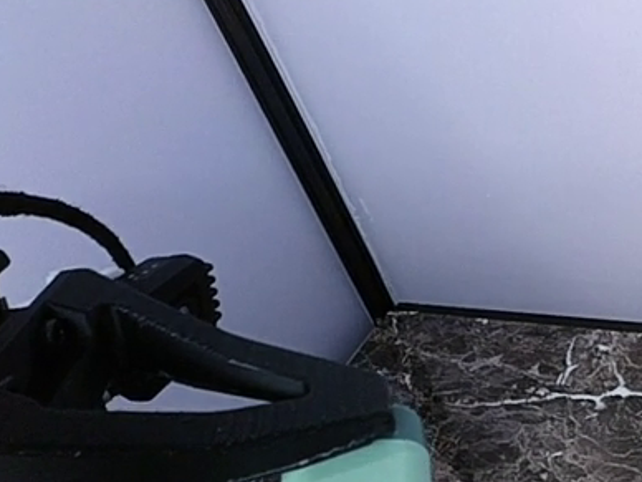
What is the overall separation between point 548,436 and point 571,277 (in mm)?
198

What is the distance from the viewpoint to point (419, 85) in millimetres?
589

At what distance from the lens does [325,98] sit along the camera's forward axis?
68.5cm

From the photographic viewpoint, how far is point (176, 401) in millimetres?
613

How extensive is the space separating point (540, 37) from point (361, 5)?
19.5 centimetres

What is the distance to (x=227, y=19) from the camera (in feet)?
2.15

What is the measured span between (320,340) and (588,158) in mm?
433

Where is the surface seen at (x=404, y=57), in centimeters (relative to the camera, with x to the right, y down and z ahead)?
(8.7, -19.6, 57.9)

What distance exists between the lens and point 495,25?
494 millimetres

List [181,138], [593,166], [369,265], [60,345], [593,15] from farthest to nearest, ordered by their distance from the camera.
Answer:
[369,265] → [181,138] → [593,166] → [593,15] → [60,345]

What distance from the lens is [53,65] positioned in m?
0.52

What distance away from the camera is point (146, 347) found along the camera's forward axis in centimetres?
12.3

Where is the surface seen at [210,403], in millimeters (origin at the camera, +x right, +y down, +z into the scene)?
(-130, 188, 638)

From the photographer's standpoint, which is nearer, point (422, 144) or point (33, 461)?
point (33, 461)

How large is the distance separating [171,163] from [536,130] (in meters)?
0.39

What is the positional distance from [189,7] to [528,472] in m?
0.63

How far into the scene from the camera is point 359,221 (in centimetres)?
78.2

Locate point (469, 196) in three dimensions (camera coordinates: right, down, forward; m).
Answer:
(0.169, -0.052, 0.635)

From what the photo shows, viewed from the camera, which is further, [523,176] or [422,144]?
[422,144]

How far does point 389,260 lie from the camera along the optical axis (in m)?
0.79

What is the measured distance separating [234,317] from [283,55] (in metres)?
0.33

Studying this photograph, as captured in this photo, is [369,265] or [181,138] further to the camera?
[369,265]

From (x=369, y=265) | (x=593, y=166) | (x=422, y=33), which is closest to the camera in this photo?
(x=593, y=166)
